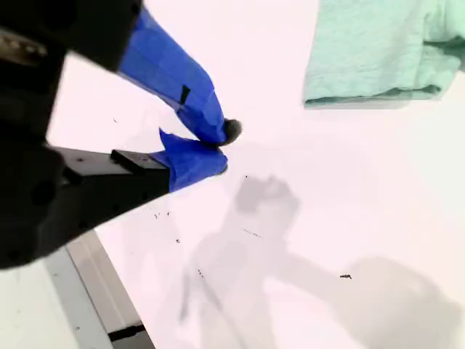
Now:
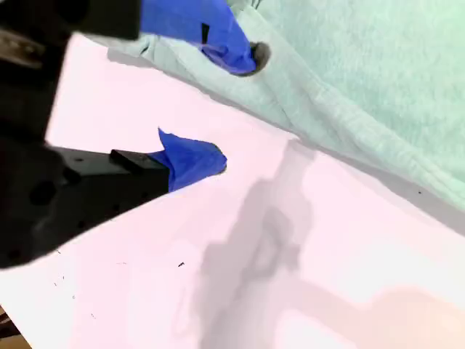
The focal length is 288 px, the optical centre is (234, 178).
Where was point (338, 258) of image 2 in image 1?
out of view
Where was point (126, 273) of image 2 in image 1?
[262, 241]
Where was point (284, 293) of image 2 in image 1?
out of view
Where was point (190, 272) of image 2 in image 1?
[377, 281]
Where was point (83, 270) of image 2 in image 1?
[197, 214]
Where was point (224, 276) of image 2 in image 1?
[445, 313]
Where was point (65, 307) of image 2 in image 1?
[163, 244]
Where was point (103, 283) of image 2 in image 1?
[223, 239]
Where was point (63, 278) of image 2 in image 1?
[166, 212]
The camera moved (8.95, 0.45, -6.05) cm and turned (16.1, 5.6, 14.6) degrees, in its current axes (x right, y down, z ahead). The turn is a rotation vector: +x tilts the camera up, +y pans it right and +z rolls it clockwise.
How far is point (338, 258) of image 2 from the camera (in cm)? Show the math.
Same point in image 1: out of view, so can't triangulate
Estimated depth: about 13.0 cm
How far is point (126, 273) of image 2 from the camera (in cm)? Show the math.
Same point in image 1: (262, 241)
Lens distortion: small
With the camera's turn undone = (262, 241) rotated by (-16.1, -5.6, -14.6) degrees = (263, 325)
Disparity in x = 263 - 126 = 137 px
Pixels from centre = 263 - 234 = 29 px
Depth = (focal length * move right - pixels from centre * move ahead) / disparity = (288 * 8.95 - 29 * (-6.05)) / 137 = (2577.6 - (-175.45)) / 137 = 2753.05 / 137 = 20.1 cm
